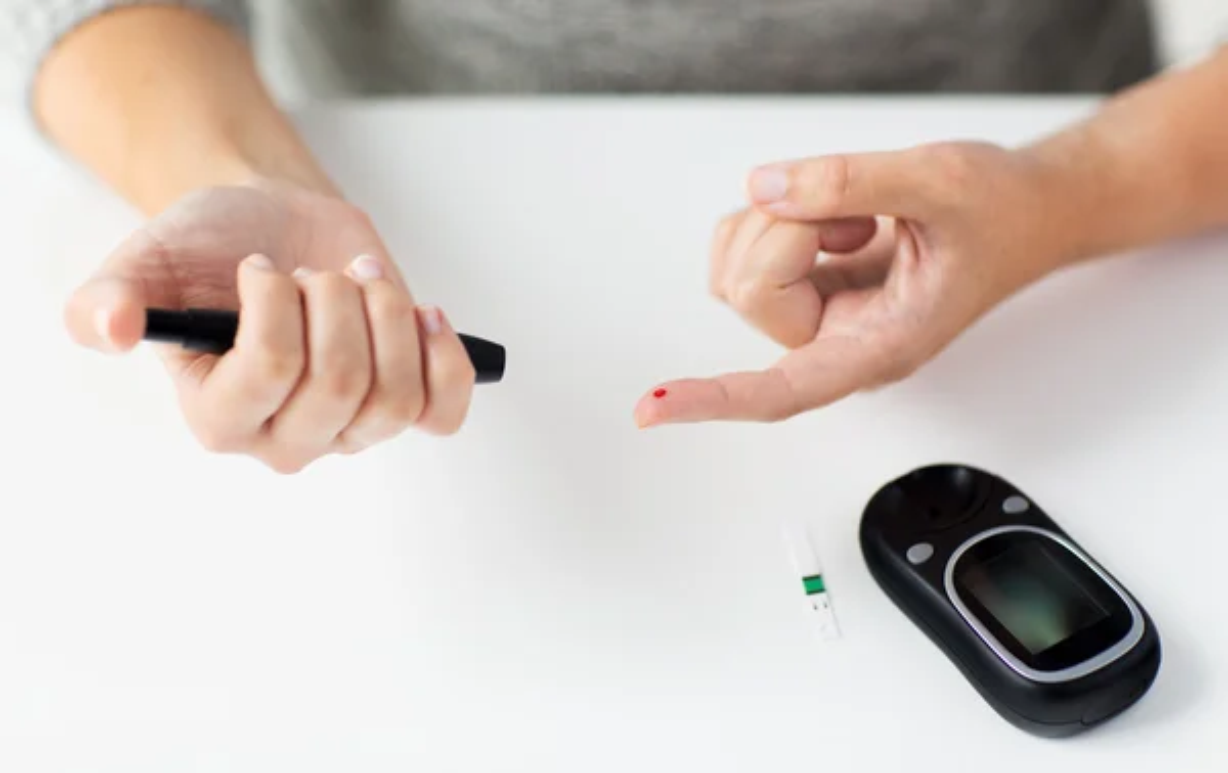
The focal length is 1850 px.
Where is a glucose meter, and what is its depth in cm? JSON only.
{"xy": [1010, 598], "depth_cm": 54.6}
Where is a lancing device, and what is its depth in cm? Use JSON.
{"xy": [226, 330], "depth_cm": 51.5}
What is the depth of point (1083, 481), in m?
0.597
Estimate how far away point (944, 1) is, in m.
0.819
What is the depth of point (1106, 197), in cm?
64.8
